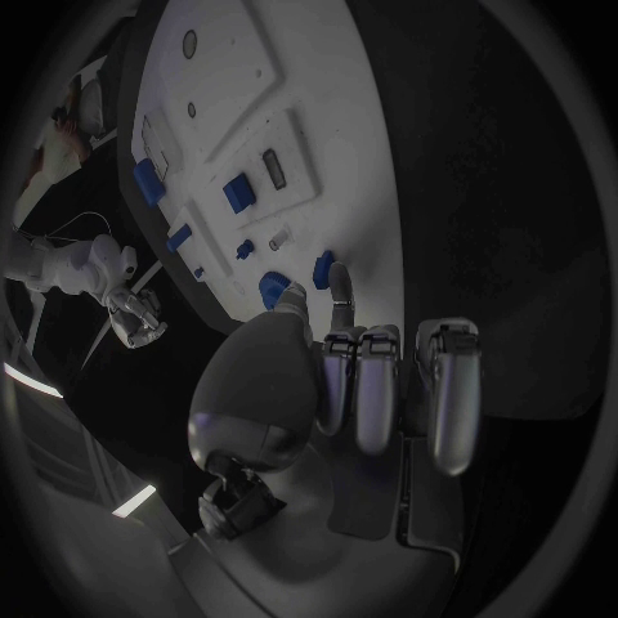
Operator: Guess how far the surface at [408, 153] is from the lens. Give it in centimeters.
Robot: about 7.8cm
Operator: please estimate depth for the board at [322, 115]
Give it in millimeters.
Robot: about 80mm
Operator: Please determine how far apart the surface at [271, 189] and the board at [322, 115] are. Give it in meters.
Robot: about 0.061m
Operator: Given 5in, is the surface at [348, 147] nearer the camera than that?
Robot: yes
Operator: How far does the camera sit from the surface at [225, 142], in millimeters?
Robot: about 116mm
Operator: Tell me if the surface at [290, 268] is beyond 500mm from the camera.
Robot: no
